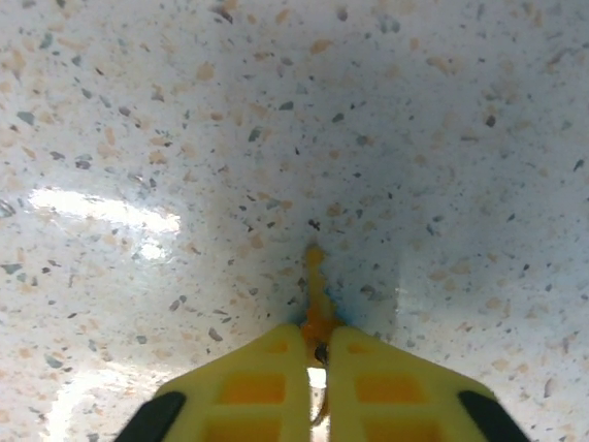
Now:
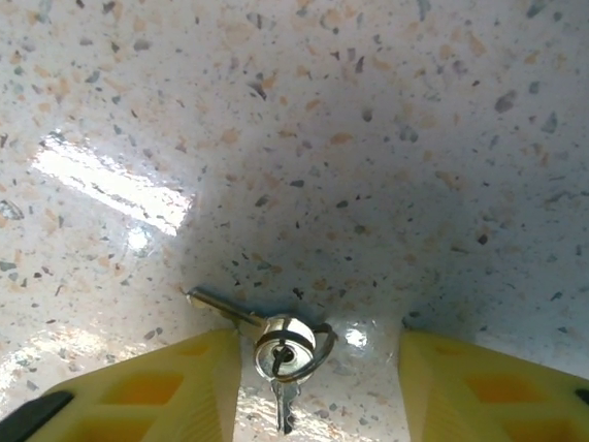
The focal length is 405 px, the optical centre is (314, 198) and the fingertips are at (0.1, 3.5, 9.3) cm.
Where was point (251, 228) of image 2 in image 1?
[250, 166]
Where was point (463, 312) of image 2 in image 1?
[487, 204]
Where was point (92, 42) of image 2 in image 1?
[34, 2]
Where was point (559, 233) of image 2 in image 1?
[568, 96]
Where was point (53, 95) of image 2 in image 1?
[9, 72]
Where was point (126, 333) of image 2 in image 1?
[150, 309]
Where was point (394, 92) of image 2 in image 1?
out of view
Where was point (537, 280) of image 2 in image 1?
[556, 152]
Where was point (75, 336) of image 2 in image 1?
[101, 324]
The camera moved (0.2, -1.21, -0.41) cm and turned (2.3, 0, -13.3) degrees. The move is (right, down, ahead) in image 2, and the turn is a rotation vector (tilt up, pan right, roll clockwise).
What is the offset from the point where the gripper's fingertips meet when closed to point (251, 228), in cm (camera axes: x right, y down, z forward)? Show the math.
In image 1: (250, 166)
Lens distortion: small
With the camera's turn undone = (250, 166) rotated by (-2.3, 0, 13.3) degrees = (257, 168)
Shift in y = 168 - 228 = -60 px
Pixels from centre = 168 - 198 = -30 px
Depth = (focal length × move down - pixels from centre × move ahead) / shift = (405 × (-1.21) - (-30) × (-0.41)) / (-60) = (-490.05 - 12.3) / (-60) = -502.35 / (-60) = 8.4 cm
Right of the camera = (x - centre x) × depth / focal length = (251 - 314) × 8.4 / 405 = -1.3 cm
Down from the camera = (y - centre y) × depth / focal length = (228 - 198) × 8.4 / 405 = 0.6 cm
Offset = (right, down, depth) - fingertips = (-1.3, 0.6, 8.4) - (0.1, 3.5, 9.3) = (-1.4, -2.9, -0.9) cm
Would closing now pinch that exact spot? no
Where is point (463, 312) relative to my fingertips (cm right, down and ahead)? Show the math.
In image 1: (487, 204)
Lens distortion: small
With the camera's turn undone = (487, 204) rotated by (-2.3, 0, 13.3) degrees = (480, 260)
Shift in y = 260 - 312 = -52 px
Pixels from centre = 260 - 198 = 62 px
Depth = (focal length × move down - pixels from centre × move ahead) / shift = (405 × (-1.21) - 62 × (-0.41)) / (-52) = (-490.05 - (-25.42)) / (-52) = -464.63 / (-52) = 8.9 cm
Right of the camera = (x - centre x) × depth / focal length = (463 - 314) × 8.9 / 405 = 3.3 cm
Down from the camera = (y - centre y) × depth / focal length = (312 - 198) × 8.9 / 405 = 2.5 cm
Offset = (right, down, depth) - fingertips = (3.3, 2.5, 8.9) - (0.1, 3.5, 9.3) = (3.2, -1.0, -0.4) cm
Would closing now pinch that exact spot? maybe
